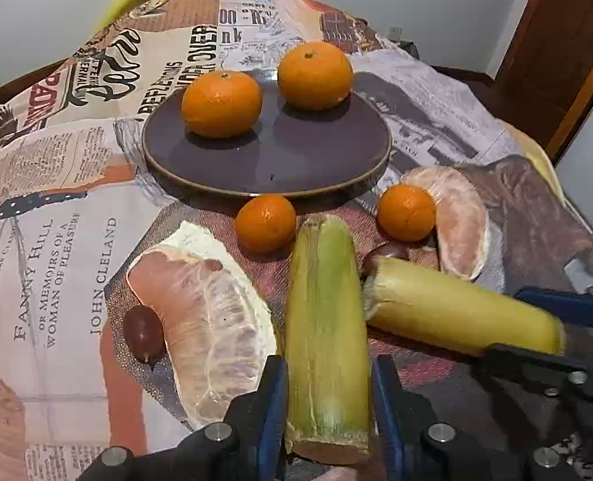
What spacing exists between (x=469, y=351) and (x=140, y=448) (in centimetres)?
15.7

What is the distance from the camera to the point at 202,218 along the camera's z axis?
21.1 centimetres

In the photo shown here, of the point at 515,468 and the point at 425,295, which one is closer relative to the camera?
the point at 515,468

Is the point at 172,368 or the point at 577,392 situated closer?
the point at 577,392

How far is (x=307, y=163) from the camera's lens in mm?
255

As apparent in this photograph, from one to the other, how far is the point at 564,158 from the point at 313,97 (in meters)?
1.373

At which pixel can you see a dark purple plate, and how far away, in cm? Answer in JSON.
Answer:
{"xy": [273, 159], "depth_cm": 25.6}

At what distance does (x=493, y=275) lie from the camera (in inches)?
7.72

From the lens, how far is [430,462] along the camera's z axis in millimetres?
64

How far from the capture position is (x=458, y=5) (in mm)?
1554

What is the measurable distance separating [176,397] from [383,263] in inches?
4.38

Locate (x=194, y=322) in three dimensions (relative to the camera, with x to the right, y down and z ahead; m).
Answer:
(-0.045, 0.035, 0.147)

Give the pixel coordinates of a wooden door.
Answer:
[582,12]

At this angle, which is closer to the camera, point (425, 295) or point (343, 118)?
point (425, 295)

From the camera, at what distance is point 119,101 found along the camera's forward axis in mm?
303

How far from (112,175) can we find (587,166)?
1.492 meters

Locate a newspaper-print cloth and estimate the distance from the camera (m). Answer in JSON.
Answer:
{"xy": [46, 228], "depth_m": 0.184}

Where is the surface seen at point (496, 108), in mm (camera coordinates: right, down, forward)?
(1233, -880, 1862)

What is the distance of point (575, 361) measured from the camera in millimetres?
106

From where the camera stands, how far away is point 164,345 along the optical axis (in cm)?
14.7
